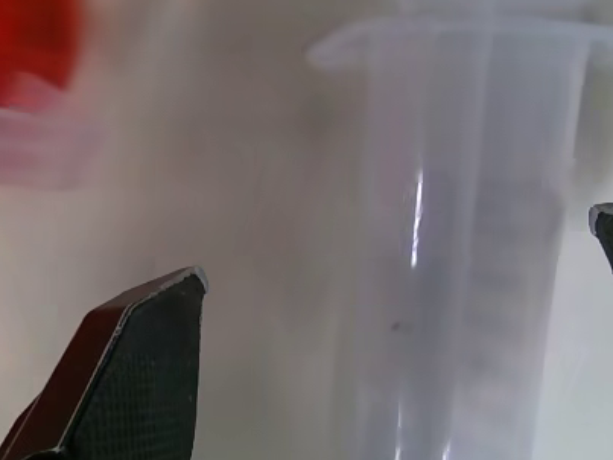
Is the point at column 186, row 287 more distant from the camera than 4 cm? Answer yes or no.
yes

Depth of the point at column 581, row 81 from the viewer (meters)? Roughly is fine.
Maybe 0.10 m.

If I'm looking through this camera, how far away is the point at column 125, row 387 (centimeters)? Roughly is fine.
The camera is 7 cm from the point at column 125, row 387.

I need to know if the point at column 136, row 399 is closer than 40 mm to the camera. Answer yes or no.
no

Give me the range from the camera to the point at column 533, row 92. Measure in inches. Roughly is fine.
The camera is 4 in from the point at column 533, row 92.

